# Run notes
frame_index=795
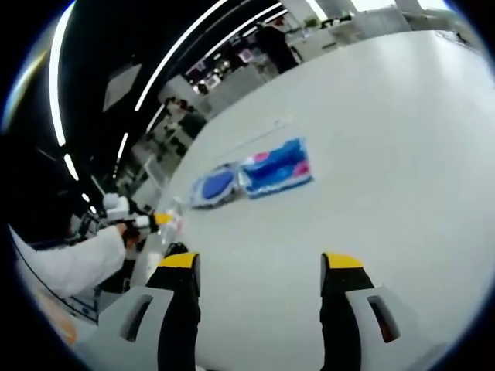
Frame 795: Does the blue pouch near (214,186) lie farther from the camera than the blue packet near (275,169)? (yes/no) yes
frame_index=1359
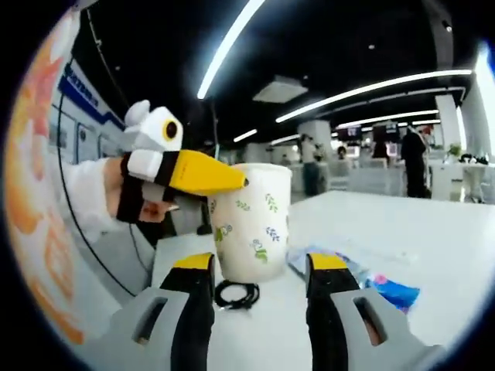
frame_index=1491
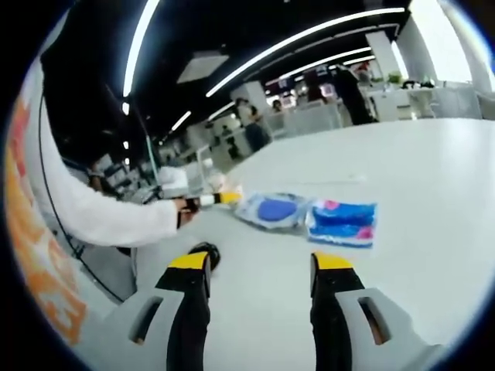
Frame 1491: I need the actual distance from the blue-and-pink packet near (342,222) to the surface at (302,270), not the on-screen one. 113 millimeters
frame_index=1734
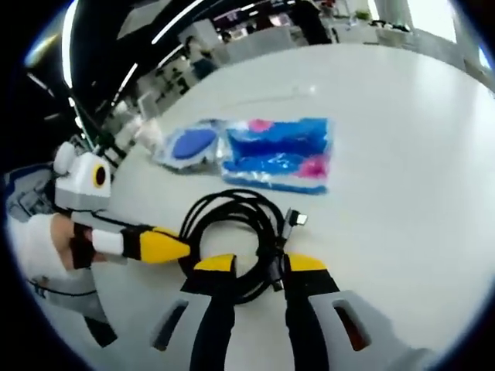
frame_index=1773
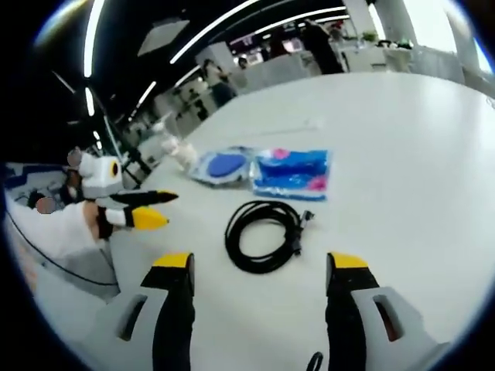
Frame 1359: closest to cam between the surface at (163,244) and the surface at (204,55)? the surface at (163,244)
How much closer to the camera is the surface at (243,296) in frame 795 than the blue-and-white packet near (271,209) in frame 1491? 225 millimeters
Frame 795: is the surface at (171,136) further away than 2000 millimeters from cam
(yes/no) yes
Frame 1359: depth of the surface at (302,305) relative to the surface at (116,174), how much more 112 millimeters
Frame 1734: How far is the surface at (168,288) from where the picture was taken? 139 millimeters
